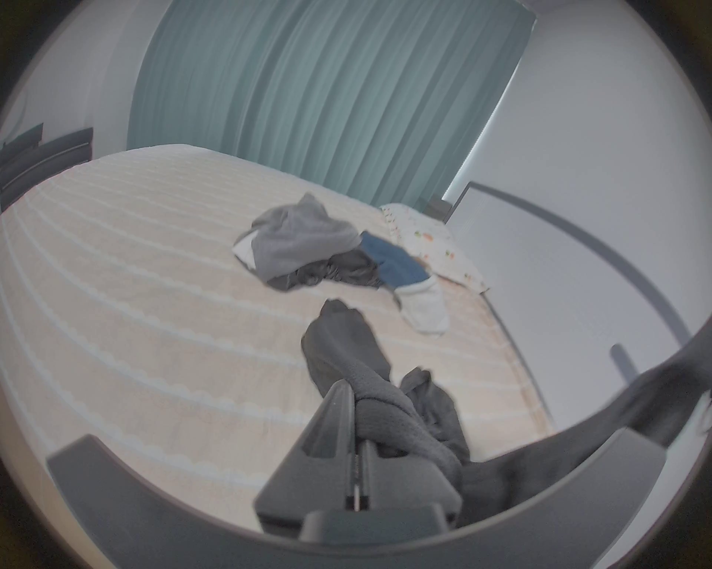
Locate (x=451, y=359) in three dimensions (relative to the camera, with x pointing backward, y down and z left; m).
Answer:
(-0.388, 0.170, -0.218)

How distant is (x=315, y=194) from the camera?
903 mm

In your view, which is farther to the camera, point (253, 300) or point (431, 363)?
point (431, 363)

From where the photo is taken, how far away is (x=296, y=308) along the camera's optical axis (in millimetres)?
325

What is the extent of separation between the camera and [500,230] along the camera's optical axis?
72.2 centimetres

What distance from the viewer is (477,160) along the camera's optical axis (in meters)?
1.063

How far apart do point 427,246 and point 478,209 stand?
535mm

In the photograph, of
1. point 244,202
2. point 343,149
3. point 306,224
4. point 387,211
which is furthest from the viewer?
point 343,149

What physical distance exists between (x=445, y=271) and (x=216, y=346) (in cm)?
73.7

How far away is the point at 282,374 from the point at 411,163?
160.3 centimetres

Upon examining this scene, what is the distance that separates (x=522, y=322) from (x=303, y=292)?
686 mm

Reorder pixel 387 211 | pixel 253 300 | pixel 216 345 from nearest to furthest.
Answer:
pixel 216 345, pixel 253 300, pixel 387 211

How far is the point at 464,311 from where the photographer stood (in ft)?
1.961

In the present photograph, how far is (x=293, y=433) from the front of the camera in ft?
0.591

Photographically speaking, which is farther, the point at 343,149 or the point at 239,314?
the point at 343,149

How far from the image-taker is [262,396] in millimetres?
198

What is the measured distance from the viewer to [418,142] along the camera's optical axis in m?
1.200

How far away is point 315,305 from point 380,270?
18.1 centimetres

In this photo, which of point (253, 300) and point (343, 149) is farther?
point (343, 149)

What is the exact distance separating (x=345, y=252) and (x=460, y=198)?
1.118 meters

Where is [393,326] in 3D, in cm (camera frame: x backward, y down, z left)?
(-39.6, 9.1, -8.1)

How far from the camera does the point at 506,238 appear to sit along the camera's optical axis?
26.71 inches

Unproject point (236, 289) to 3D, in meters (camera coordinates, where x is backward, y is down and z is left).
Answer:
(-0.295, 0.010, 0.200)
